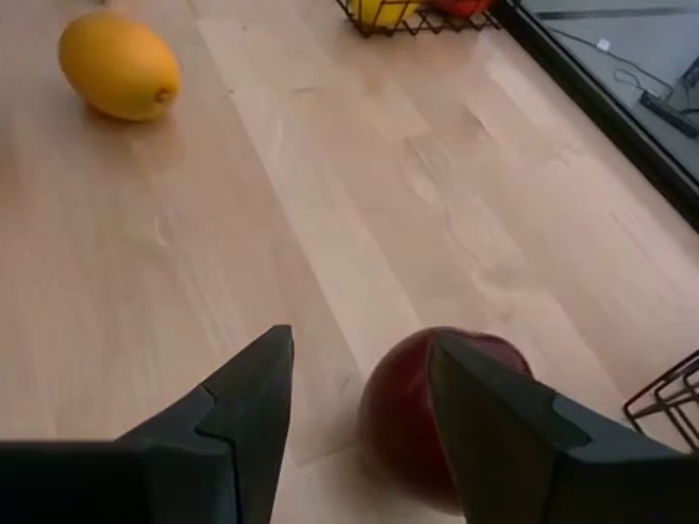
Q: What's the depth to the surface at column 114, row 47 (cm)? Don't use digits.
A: Twenty-six centimetres
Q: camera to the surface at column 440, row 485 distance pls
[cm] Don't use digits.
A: Sixteen centimetres
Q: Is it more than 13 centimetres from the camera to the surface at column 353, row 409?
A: Yes
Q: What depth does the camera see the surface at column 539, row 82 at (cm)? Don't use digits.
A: Forty-four centimetres
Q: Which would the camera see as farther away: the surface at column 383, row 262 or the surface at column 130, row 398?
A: The surface at column 383, row 262
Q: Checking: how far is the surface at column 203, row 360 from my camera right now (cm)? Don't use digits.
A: Twenty-three centimetres
